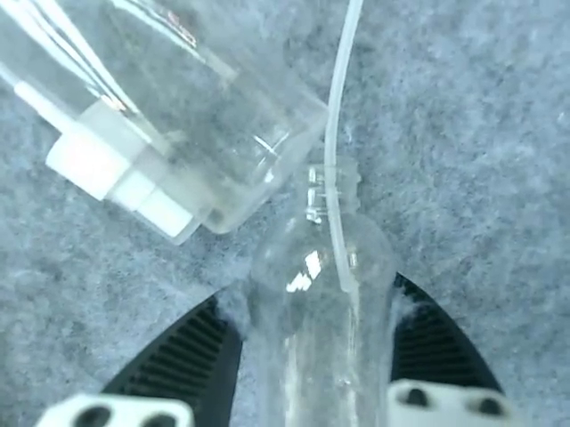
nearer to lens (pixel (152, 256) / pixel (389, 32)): pixel (389, 32)
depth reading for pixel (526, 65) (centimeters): 10
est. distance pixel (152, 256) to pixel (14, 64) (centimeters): 7
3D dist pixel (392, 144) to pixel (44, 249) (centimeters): 12
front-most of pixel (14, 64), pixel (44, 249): pixel (14, 64)
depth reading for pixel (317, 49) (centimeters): 10
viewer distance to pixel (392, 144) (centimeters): 11
